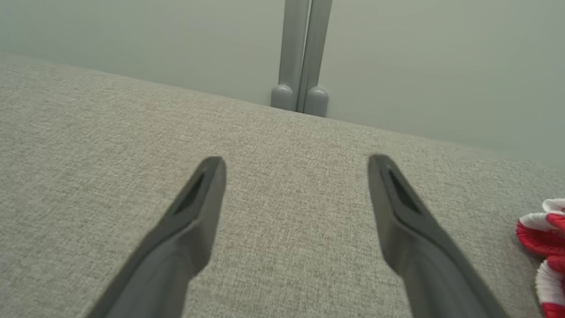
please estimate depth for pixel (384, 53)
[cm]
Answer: Approximately 55.3 cm.
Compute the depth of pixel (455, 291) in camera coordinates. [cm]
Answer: The camera is 6.7 cm from pixel (455, 291).
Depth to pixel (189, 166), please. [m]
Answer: Pixel (189, 166) sits about 0.219 m away.
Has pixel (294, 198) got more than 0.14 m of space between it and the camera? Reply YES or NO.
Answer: YES
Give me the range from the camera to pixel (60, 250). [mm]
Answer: It's 161 mm away.
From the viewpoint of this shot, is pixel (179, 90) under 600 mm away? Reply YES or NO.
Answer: YES
